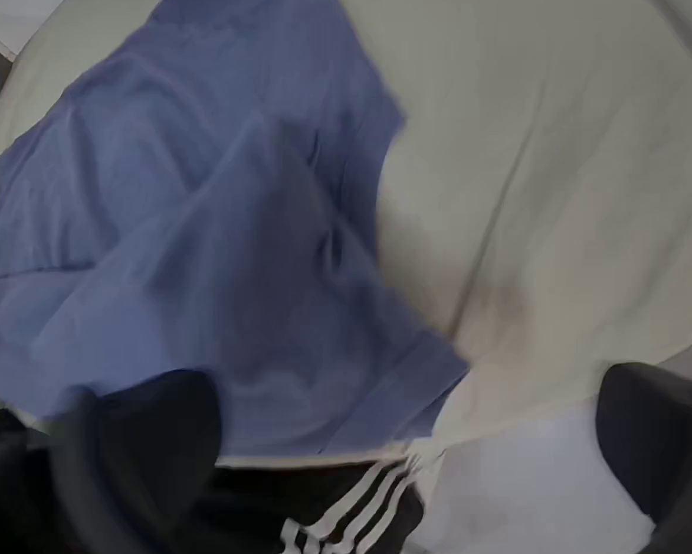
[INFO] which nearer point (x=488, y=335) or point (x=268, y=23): Point (x=488, y=335).
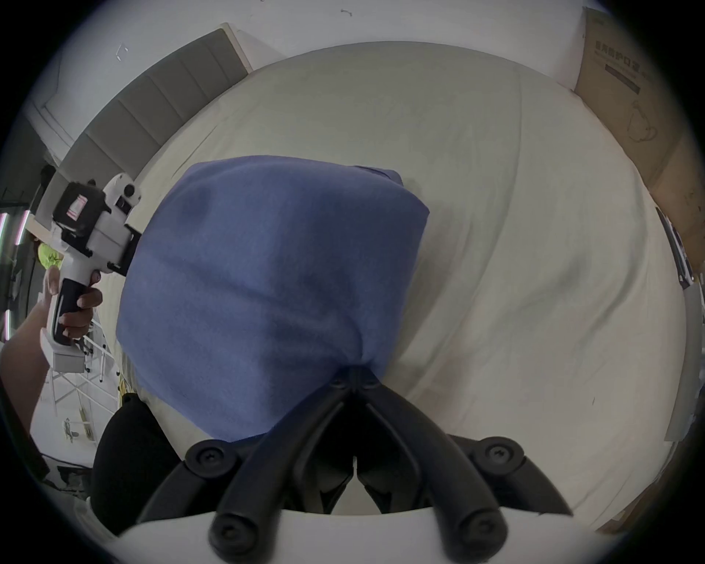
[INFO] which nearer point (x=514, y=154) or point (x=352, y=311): Point (x=352, y=311).
